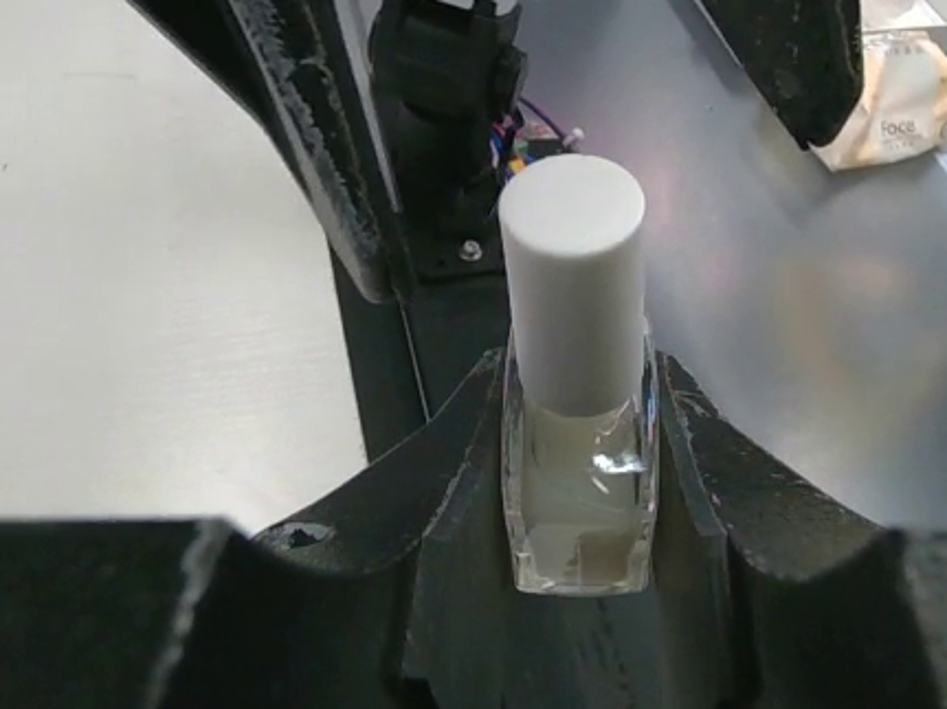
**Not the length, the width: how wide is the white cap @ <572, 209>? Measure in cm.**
1.4 centimeters

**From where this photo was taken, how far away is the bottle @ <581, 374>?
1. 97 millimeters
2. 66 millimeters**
1

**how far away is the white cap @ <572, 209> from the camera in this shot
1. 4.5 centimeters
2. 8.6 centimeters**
2

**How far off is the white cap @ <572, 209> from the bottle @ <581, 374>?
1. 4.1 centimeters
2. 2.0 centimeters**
2

